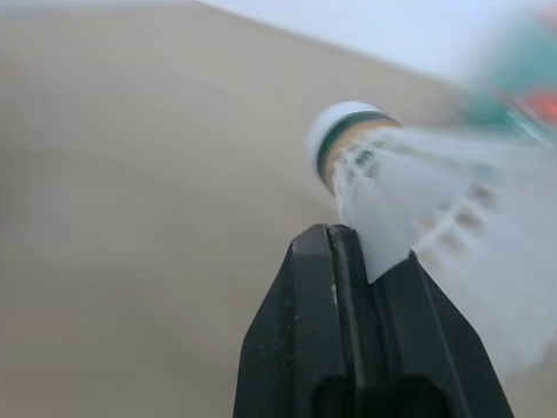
### Which is nearer to us in this shot, the spot at 371,269 or the spot at 383,162?
It looks like the spot at 371,269 is nearer.

### Estimate the camera's range to the spot at 375,323.
Depth: 2.5 in.

### How far is the spot at 371,269 to the spot at 372,346?
Straight line: 0.5 in.

### Tell me the distance from the viewpoint to the spot at 313,290.
Somewhere near 2.6 in.

### So how far away from us is the spot at 431,313 in this picture?
Approximately 2.5 in.

### i need the depth for the spot at 372,346
I'd estimate 2.4 in.

### From this vantage point, how far off is the spot at 350,232?
Roughly 3.1 in.

